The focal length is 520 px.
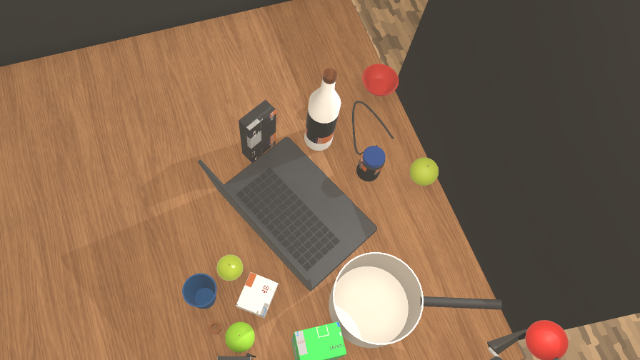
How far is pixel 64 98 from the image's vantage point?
4.492 feet

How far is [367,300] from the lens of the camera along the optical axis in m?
1.230

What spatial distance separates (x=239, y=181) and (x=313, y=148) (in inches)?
8.46

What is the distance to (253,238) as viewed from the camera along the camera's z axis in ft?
4.159

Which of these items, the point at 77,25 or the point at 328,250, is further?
the point at 77,25

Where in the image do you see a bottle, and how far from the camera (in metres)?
[323,113], 1.201 metres

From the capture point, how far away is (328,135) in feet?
4.292

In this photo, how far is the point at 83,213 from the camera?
1.255 metres

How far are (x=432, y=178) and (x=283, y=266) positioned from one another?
17.11 inches

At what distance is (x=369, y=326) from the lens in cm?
120.7

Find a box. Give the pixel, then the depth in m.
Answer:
(258, 131), 1.223 m

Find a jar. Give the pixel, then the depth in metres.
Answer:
[371, 163], 1.265 metres

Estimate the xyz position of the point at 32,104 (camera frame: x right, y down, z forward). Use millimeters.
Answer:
(-755, -198, 1355)

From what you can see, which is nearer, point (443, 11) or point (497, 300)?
point (497, 300)

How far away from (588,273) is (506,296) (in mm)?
517

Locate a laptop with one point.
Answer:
(296, 211)

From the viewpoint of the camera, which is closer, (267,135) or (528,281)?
(267,135)

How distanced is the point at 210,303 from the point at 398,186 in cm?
56.4

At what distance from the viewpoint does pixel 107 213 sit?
1.259 metres

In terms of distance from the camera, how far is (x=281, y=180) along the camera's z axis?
1.320 meters

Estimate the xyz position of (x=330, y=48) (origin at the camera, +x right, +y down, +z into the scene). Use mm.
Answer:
(30, -383, 1508)
